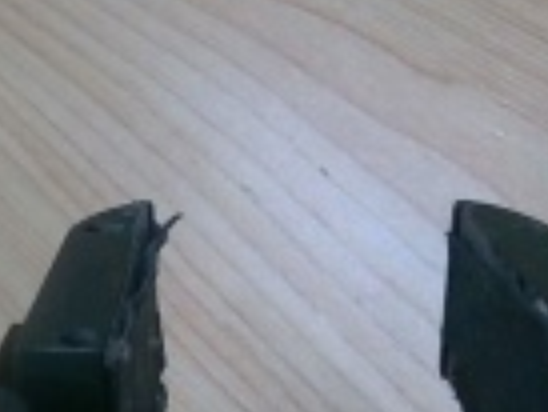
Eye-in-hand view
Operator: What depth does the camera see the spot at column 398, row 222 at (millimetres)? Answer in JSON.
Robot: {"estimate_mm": 182}
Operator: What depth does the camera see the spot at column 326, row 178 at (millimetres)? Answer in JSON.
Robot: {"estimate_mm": 191}
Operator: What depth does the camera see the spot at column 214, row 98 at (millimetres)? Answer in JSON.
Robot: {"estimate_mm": 208}
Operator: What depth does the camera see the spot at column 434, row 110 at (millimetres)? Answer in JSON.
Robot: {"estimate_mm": 193}
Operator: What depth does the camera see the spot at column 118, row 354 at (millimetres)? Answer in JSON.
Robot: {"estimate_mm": 73}
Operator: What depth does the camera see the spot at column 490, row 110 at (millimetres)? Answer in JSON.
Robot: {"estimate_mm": 190}
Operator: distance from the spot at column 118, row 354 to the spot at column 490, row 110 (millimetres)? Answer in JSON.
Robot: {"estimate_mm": 135}
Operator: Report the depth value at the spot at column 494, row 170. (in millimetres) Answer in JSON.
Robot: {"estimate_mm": 183}
